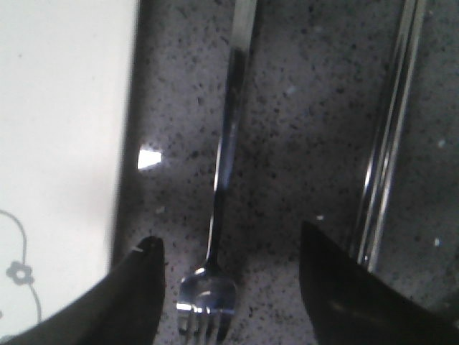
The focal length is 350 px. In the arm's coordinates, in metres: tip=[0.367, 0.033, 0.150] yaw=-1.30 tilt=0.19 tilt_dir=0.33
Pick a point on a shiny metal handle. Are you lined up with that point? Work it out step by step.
Shiny metal handle: pixel (228, 144)
Spot straight below the gripper: (236, 222)
Offset right in the image ≈ -0.002 m
Offset up in the image ≈ 0.034 m
Image right, in the arm's axes = (cos(yaw), sin(yaw)) = (cos(-1.30), sin(-1.30)) = (0.267, -0.964)
Image up, in the arm's axes = (-sin(yaw), cos(yaw)) = (0.964, 0.267)
Move = offset right × image right + offset up × image up = -0.002 × (0.267, -0.964) + 0.034 × (0.964, 0.267) = (0.032, 0.011) m
Goal = tip + move = (0.367, 0.033) + (0.032, 0.011) = (0.399, 0.044) m
Length of the move = √(0.032² + 0.011²) = 0.034 m
Lined up (within 0.02 m)? 0.034 ≥ 0.02, so no
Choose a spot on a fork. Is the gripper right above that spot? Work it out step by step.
Fork: pixel (206, 301)
Spot straight below the gripper: (236, 222)
Offset right in the image ≈ -0.014 m
Offset up in the image ≈ -0.036 m
Image right, in the arm's axes = (cos(yaw), sin(yaw)) = (cos(-1.30), sin(-1.30)) = (0.267, -0.964)
Image up, in the arm's axes = (-sin(yaw), cos(yaw)) = (0.964, 0.267)
Move = offset right × image right + offset up × image up = -0.014 × (0.267, -0.964) + (-0.036) × (0.964, 0.267) = (-0.038, 0.004) m
Goal = tip + move = (0.367, 0.033) + (-0.038, 0.004) = (0.329, 0.037) m
Length of the move = √((-0.038)² + 0.004²) = 0.038 m
Lined up (within 0.02 m)? 0.038 ≥ 0.02, so no
